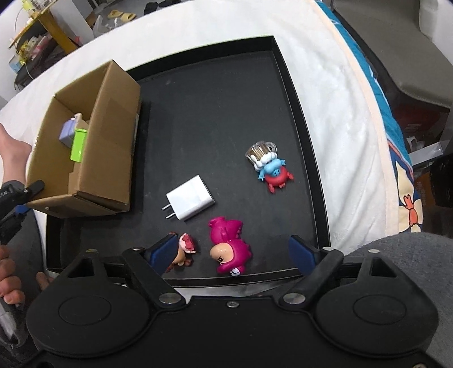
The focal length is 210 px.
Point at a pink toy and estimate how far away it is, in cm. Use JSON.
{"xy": [224, 230], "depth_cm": 21.0}
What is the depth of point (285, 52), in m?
0.311
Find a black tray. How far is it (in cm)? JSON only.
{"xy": [213, 100], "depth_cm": 28.9}
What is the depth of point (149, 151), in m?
0.281
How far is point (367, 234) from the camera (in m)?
0.204
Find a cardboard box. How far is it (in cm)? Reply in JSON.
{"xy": [95, 187], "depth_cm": 18.5}
